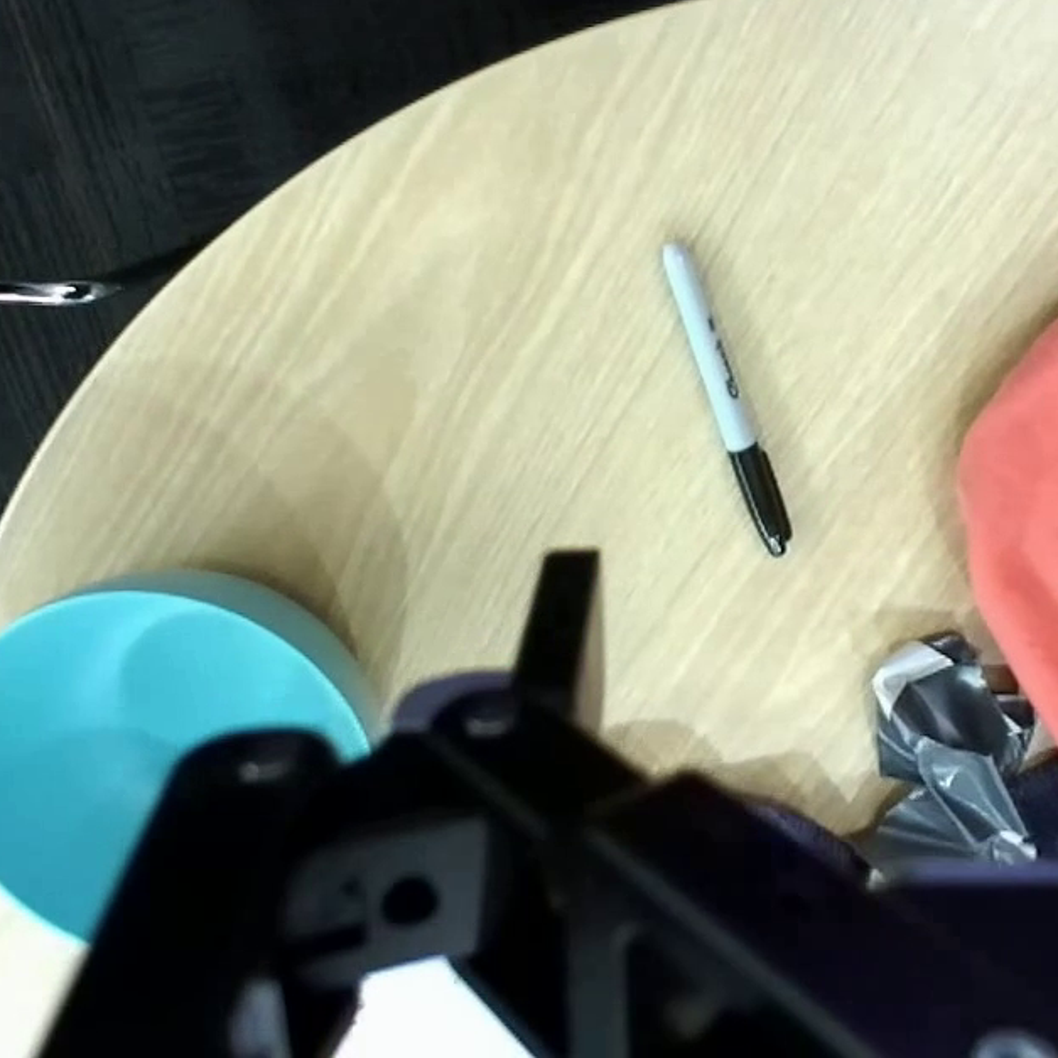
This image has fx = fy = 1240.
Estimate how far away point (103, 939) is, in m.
0.087
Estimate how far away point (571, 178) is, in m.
0.463
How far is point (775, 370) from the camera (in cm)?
48.8
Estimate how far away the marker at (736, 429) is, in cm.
50.1
